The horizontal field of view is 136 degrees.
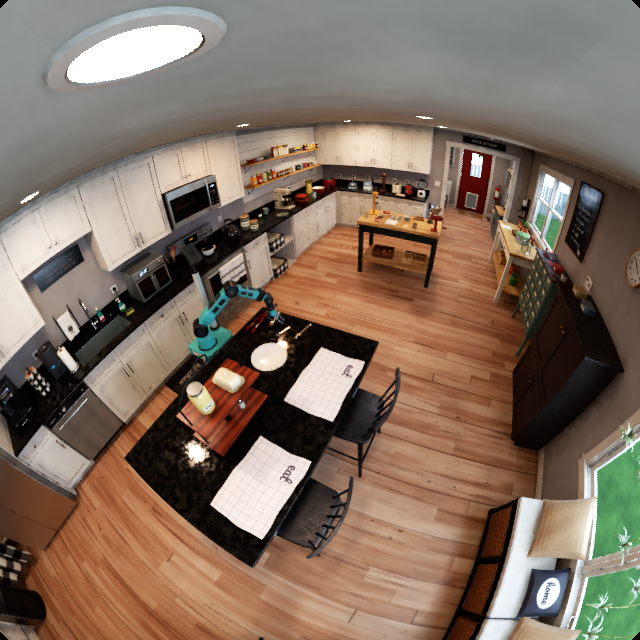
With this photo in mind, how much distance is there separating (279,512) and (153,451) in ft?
2.800

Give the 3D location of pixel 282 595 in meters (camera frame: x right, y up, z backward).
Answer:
(-0.275, -2.019, -1.217)

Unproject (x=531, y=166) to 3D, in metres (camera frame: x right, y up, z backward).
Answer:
(4.148, 3.011, -3.510)

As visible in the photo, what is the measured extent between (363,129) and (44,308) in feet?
19.425

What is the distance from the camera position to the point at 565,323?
1.543m

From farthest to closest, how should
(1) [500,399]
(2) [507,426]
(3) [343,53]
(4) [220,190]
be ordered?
(4) [220,190] → (1) [500,399] → (2) [507,426] → (3) [343,53]

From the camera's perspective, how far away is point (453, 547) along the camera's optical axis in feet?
4.553

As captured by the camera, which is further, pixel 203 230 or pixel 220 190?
pixel 203 230

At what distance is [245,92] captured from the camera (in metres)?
0.466

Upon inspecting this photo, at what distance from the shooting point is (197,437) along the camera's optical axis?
132.8 cm

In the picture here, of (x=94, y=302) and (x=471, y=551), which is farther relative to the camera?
(x=94, y=302)

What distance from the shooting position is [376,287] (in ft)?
13.195

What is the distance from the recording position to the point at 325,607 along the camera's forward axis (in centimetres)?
113.8

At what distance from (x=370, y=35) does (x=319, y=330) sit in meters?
1.904

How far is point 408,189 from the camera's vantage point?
483.3 cm

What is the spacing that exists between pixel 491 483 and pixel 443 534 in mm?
644

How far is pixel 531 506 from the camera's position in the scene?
1124 millimetres

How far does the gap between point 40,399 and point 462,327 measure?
4917mm

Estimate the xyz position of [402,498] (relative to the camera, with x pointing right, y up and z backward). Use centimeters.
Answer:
(67.3, -145.6, -179.2)

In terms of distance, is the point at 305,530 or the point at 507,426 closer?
the point at 305,530

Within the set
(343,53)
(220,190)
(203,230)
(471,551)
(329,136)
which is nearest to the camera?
(343,53)

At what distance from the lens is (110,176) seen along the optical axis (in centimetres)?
170.9

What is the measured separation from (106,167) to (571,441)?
470.6 cm
